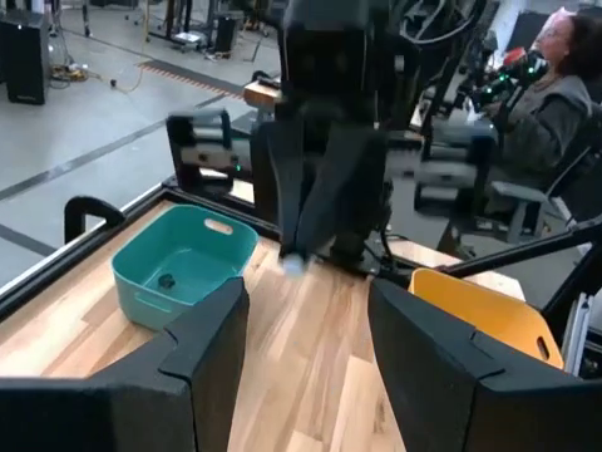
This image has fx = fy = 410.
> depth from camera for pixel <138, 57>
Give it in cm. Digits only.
504.6
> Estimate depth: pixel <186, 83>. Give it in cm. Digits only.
468.4
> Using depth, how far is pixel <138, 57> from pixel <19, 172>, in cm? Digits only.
331.8
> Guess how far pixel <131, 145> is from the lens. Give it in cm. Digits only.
299.3
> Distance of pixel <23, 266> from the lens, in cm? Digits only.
168.8
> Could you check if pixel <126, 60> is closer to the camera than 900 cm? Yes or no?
Yes
